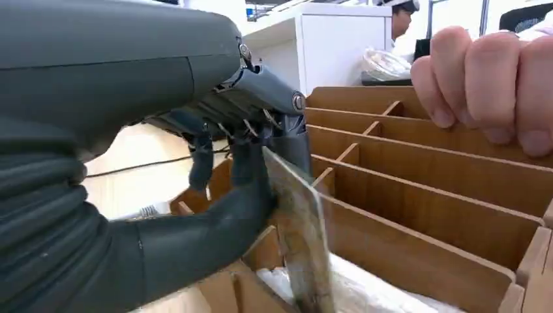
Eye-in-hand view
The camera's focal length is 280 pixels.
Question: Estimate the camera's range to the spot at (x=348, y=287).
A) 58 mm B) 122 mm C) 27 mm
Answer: B) 122 mm

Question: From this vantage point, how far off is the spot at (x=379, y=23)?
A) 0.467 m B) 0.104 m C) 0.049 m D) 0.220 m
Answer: A) 0.467 m

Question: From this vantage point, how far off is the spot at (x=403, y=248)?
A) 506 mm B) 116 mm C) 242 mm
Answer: B) 116 mm

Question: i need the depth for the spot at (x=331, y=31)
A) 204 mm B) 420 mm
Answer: B) 420 mm

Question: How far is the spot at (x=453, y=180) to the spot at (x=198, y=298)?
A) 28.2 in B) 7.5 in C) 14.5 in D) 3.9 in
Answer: B) 7.5 in

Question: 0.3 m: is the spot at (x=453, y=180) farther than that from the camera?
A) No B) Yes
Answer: A) No

